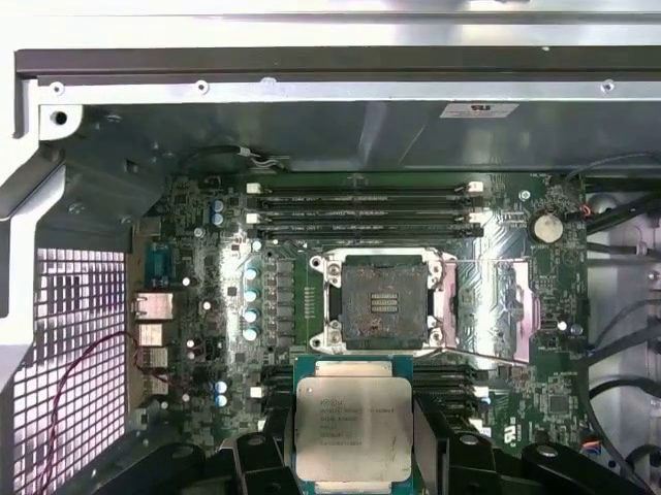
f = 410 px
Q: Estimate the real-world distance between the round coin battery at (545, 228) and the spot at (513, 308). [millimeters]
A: 60
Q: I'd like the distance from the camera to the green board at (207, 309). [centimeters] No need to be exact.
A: 29
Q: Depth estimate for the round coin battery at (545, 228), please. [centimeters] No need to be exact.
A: 28
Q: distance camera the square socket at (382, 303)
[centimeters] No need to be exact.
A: 28
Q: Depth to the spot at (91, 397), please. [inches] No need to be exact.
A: 8
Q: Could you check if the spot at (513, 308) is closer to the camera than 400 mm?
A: Yes.
